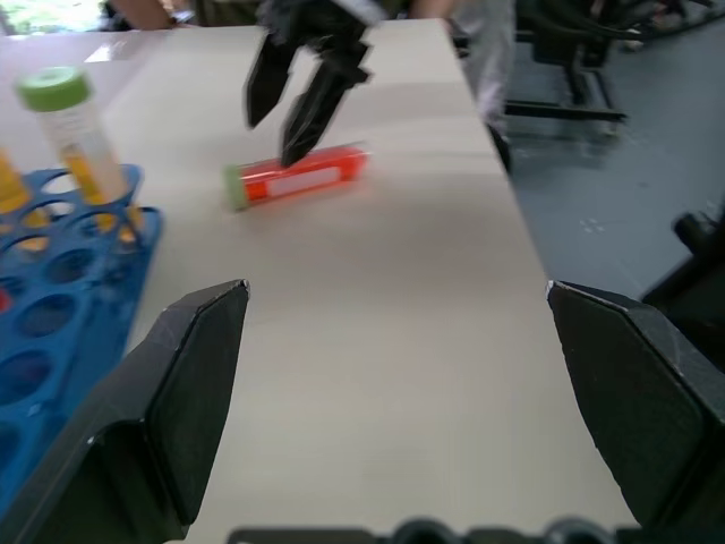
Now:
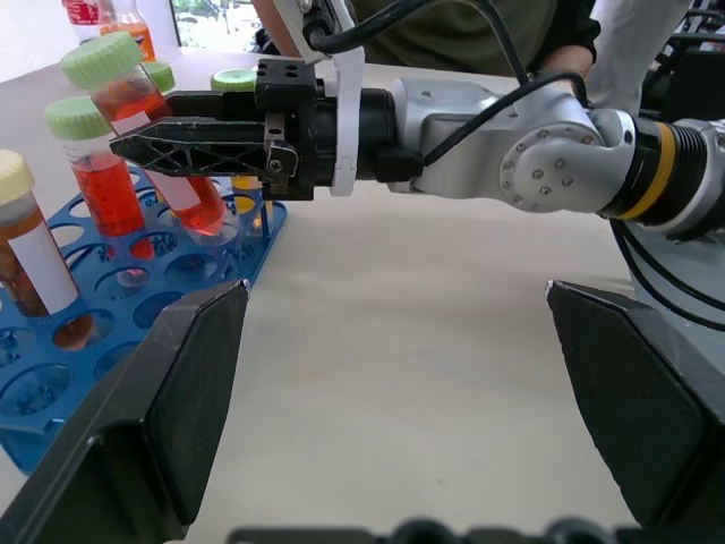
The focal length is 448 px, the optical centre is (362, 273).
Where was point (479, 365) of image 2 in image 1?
[372, 329]
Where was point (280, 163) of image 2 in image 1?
moved
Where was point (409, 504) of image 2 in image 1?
[323, 487]
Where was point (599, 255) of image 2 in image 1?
[471, 191]
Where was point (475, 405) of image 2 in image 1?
[372, 370]
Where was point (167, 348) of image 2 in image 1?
on the gripper
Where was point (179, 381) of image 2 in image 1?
on the gripper
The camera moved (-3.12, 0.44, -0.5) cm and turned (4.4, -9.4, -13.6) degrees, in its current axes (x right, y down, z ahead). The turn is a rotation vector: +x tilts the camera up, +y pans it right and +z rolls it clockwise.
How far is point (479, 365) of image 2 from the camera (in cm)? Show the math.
Same point in image 1: (372, 329)
Lens distortion: small
Without the rotation = (372, 329) rotated by (-4.4, 9.4, 13.6) degrees = (428, 375)
Disparity in x = 428 - 479 = -51 px
Pixels from centre = 428 - 362 = 66 px
Depth = (focal length * move right - pixels from centre * move ahead) / disparity = (448 * (-3.12) - 66 * (-0.5)) / (-51) = (-1397.76 - (-33)) / (-51) = -1364.76 / (-51) = 26.8 cm
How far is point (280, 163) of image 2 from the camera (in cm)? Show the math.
Same point in image 1: it moved, so can't triangulate
Estimated depth ~ 21.3 cm
